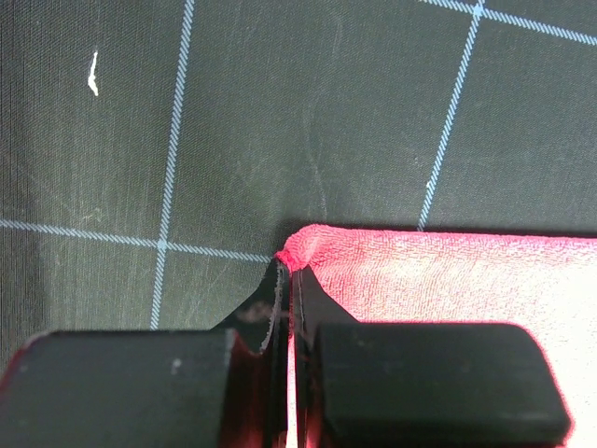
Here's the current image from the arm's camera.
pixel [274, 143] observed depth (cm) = 14.1
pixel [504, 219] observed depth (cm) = 15.8
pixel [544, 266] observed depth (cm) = 15.9
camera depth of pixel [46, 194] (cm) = 13.7
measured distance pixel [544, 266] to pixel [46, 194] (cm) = 20.7
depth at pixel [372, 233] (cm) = 15.1
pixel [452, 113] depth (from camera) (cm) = 14.5
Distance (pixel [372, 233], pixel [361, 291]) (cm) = 2.5
